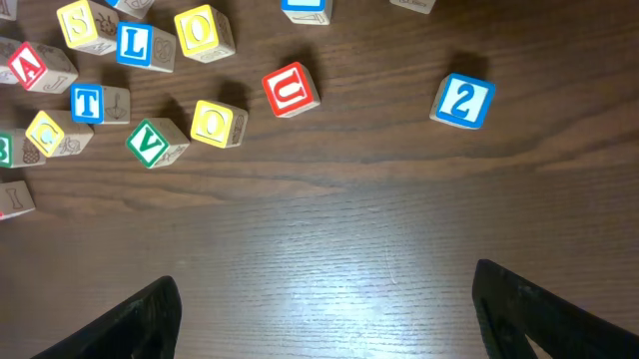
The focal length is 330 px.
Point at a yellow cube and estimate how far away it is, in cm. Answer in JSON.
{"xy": [218, 129], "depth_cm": 24.1}
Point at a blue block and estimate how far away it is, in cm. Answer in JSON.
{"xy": [87, 94], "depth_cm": 25.7}
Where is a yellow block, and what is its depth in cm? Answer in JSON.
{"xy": [196, 20], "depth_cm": 23.1}
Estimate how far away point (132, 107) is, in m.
0.285
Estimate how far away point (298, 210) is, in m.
0.272
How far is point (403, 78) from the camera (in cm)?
24.0
